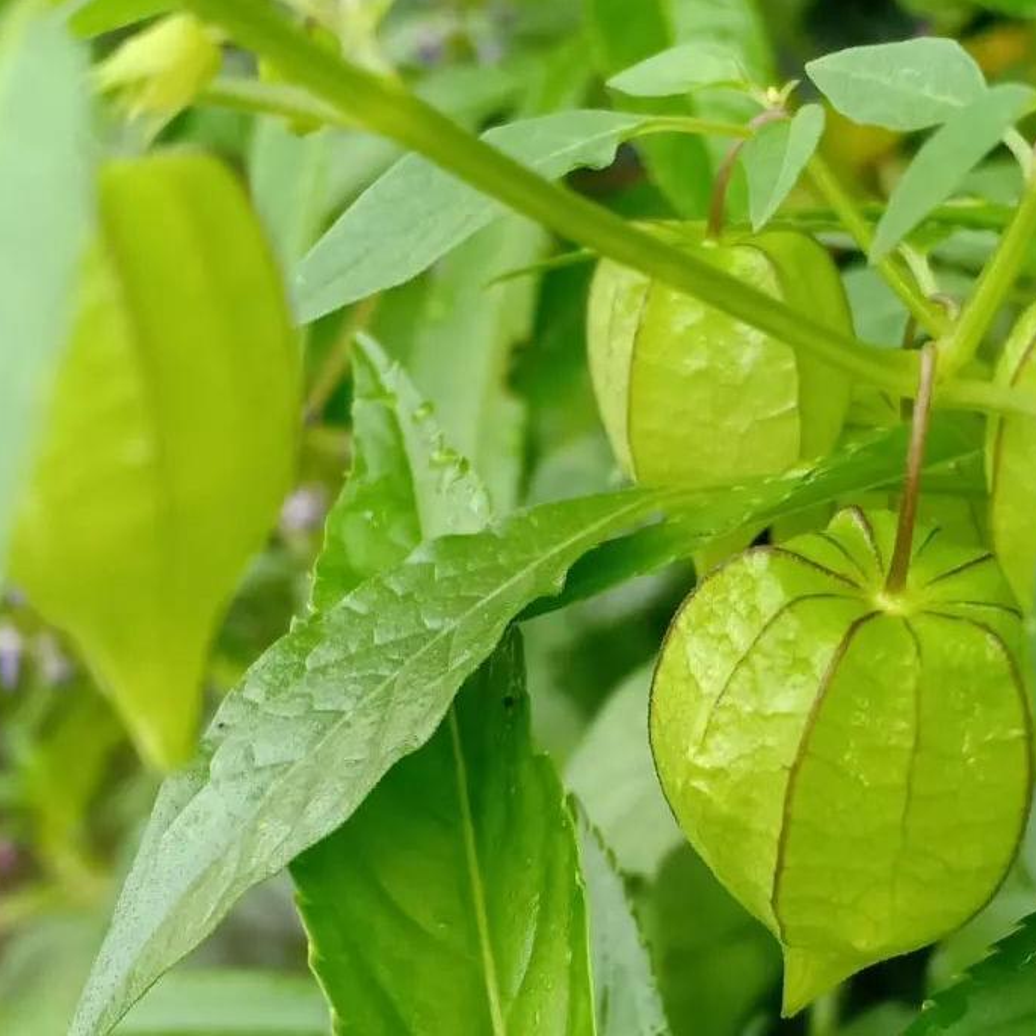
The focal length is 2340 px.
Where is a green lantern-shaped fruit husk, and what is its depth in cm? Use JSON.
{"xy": [846, 739], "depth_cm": 13.3}
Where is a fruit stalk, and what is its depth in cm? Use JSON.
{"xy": [912, 473], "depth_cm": 13.1}
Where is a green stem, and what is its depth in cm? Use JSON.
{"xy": [491, 163], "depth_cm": 11.7}
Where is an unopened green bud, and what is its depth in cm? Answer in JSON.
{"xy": [162, 65], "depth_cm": 13.1}
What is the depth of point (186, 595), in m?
0.118
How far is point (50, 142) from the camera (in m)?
0.096
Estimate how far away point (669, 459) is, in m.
0.156
